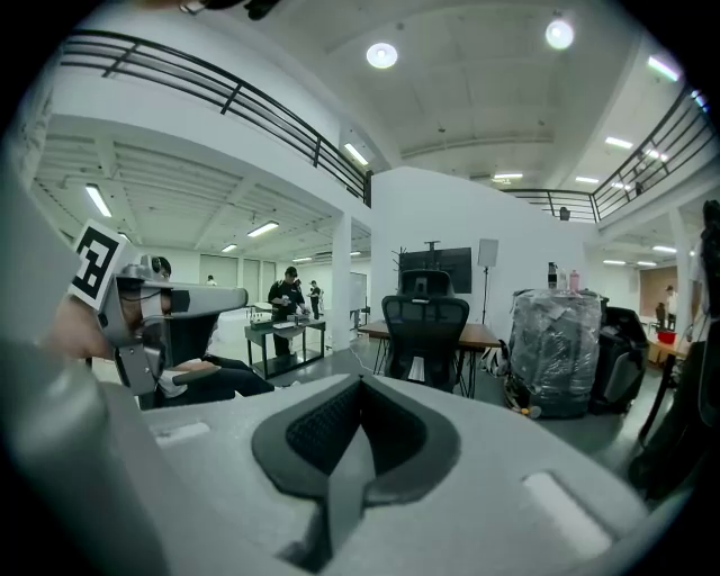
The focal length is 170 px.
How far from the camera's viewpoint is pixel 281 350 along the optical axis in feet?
7.365

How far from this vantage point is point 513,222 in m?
2.053

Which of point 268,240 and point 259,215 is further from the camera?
point 268,240

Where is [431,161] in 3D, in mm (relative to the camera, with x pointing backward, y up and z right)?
(-5179, 4639, 2541)

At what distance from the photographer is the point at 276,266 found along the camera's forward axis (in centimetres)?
593.0

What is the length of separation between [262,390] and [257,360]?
5.023 ft

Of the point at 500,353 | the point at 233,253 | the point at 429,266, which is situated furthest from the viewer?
the point at 233,253

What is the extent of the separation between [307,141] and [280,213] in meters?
1.419

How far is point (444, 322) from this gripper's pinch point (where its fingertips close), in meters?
0.908

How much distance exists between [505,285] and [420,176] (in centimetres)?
244.4

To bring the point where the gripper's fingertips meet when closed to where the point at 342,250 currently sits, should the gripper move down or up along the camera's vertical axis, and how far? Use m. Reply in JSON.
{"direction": "up", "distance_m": 0.637}

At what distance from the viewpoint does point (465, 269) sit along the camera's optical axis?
7.376ft

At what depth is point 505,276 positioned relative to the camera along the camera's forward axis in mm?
2088

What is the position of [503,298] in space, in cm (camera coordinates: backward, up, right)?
(-208.2, -17.6, 207.9)

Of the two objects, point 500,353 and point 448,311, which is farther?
point 500,353

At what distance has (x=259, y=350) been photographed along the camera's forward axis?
100.12 inches

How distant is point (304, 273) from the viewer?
640.6cm

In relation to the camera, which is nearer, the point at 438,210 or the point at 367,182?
the point at 438,210

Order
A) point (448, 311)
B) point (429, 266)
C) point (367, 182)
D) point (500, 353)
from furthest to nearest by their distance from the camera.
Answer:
1. point (367, 182)
2. point (429, 266)
3. point (500, 353)
4. point (448, 311)

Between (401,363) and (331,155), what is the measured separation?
3201 millimetres

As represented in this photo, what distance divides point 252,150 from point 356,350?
3.144 meters

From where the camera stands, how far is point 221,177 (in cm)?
164.5

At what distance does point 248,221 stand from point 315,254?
2571mm

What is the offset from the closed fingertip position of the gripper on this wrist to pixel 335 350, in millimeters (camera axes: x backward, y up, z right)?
(-2607, -1011, -440)

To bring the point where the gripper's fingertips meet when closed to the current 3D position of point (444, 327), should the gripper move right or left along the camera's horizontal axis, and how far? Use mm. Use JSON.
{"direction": "right", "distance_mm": 470}

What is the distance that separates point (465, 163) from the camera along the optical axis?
491.2 centimetres

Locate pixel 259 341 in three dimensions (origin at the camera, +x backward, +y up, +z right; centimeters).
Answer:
(-156.7, -57.1, -107.7)
